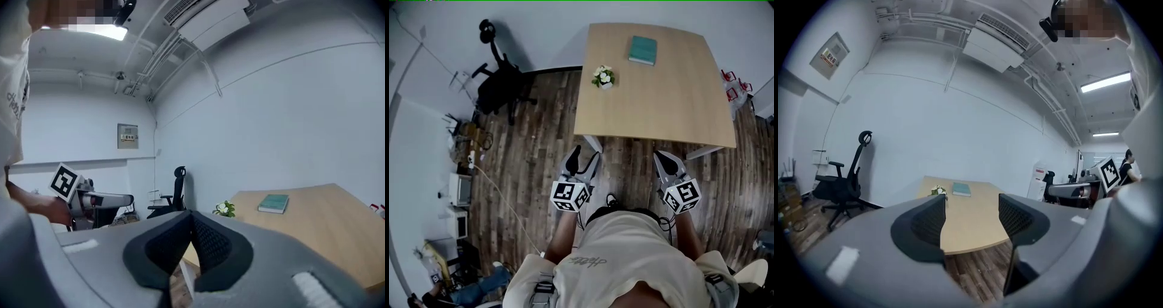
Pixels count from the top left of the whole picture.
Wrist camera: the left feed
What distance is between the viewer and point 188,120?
1718 millimetres

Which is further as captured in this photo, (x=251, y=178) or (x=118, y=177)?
(x=118, y=177)

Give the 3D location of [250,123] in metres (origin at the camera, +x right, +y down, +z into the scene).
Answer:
(0.641, -0.348, 1.077)

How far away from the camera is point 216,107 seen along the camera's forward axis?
4.466 feet

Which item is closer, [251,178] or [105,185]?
[251,178]

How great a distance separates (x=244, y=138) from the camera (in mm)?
1125

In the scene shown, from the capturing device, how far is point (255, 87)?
3.304 ft

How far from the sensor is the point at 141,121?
2.248 m

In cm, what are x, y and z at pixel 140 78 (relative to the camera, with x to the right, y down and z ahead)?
(-103.5, -153.0, 175.4)

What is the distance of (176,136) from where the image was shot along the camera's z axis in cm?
193.9

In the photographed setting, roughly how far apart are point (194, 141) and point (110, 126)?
66.28 inches

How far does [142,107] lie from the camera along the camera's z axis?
230.9 centimetres

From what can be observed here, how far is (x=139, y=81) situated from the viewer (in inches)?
72.23

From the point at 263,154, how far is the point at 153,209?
149.0 centimetres

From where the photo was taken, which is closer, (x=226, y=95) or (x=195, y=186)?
(x=226, y=95)

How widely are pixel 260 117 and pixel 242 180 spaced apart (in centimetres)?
73.2

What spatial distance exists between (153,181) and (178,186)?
1.067m
